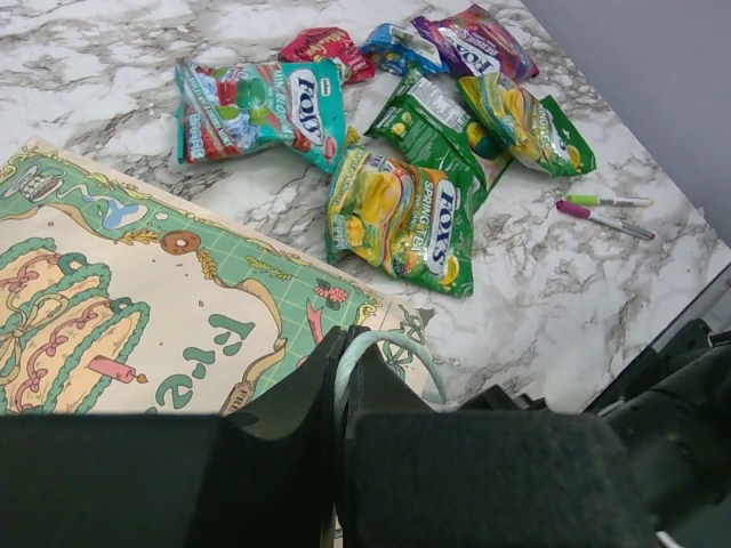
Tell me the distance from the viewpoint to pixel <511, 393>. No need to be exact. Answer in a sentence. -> The depth of pixel <511, 393> is 42 cm.
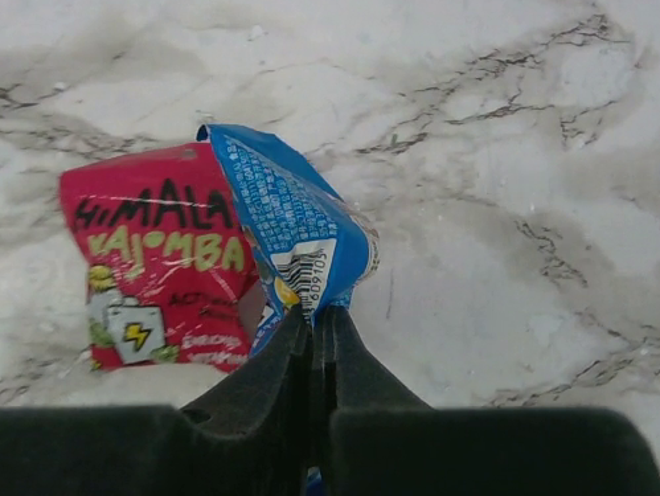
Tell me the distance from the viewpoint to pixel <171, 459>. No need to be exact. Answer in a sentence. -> The depth of pixel <171, 459> is 3 cm.
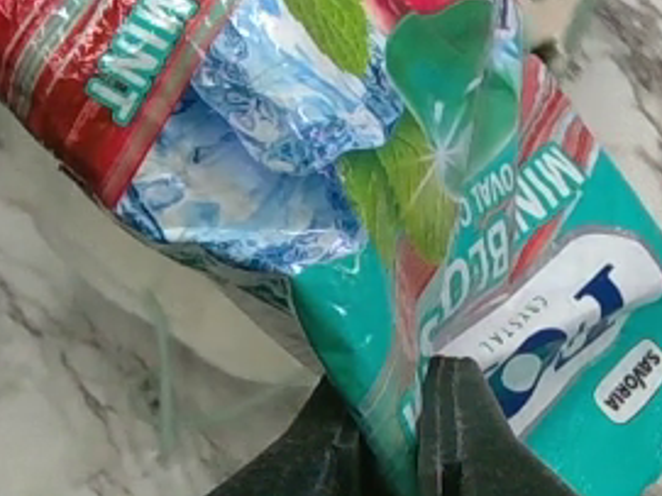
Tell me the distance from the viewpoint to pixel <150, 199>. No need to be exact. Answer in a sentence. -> The depth of pixel <150, 199> is 11 cm.
